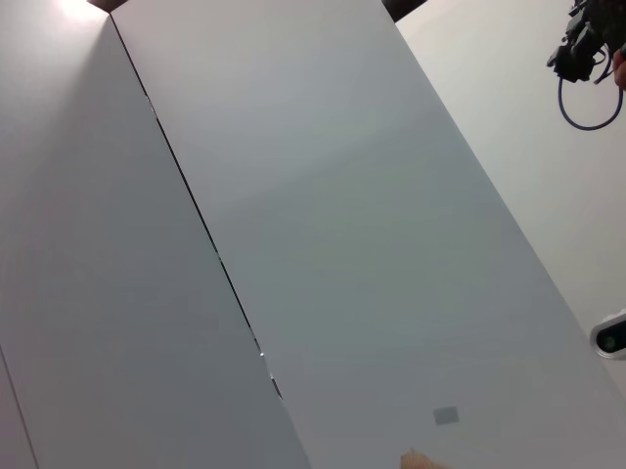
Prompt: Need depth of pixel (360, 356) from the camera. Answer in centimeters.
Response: 86.1 cm.

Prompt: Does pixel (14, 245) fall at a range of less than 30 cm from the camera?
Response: No.

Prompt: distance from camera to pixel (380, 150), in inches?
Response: 35.0 in.

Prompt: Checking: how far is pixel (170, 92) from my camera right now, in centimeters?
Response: 104.0 cm.

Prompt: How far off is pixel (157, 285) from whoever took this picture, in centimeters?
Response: 78.7 cm.

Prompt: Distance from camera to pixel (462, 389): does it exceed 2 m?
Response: No.

